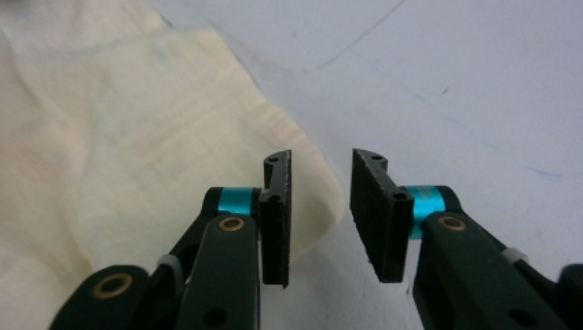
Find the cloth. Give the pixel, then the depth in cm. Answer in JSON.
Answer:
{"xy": [138, 138], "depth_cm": 14.9}

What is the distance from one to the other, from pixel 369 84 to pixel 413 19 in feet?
0.176

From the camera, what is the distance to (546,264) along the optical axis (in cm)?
11.7

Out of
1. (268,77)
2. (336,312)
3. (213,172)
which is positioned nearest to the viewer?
(336,312)

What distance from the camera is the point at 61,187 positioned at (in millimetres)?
140

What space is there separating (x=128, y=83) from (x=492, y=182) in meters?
0.188

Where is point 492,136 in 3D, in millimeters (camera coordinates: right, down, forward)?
(95, -13, 140)

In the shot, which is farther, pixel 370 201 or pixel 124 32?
pixel 124 32

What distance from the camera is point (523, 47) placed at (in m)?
0.159

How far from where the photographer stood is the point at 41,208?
0.448 ft

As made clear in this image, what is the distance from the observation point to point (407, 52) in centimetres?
16.2

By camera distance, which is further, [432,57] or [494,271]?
[432,57]

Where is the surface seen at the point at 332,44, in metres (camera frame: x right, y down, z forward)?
(0.023, -0.067, 0.166)

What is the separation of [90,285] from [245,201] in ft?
0.122

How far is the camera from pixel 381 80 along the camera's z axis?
0.155m

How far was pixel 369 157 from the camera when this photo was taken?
0.095 m

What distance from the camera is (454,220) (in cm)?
6.9

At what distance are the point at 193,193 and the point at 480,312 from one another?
4.58 inches
